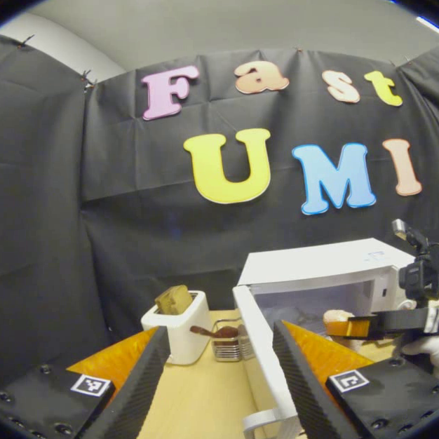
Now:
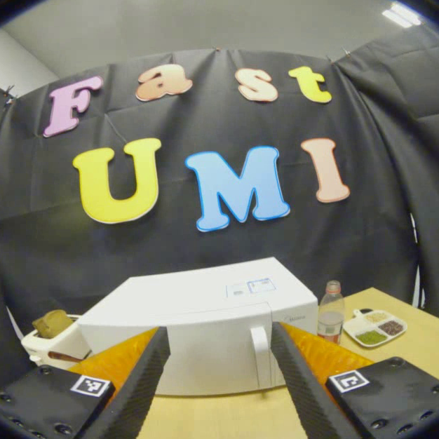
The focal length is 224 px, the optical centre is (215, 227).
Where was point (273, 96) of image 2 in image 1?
[356, 98]
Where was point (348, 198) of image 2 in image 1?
[420, 193]
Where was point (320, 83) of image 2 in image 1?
[392, 88]
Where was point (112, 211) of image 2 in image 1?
[226, 192]
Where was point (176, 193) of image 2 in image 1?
[282, 180]
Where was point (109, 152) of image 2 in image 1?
[220, 138]
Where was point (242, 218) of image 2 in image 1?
[338, 204]
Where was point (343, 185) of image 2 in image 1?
[417, 181]
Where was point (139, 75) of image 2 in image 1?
[234, 68]
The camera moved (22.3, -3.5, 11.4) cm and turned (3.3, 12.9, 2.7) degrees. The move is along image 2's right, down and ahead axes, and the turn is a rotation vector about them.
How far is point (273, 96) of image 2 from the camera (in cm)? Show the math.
In image 1: (356, 98)
Lens distortion: too large to triangulate
Depth by eye: about 90.7 cm
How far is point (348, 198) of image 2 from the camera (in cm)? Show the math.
In image 1: (420, 193)
Lens distortion: too large to triangulate
Depth by eye: about 90.1 cm
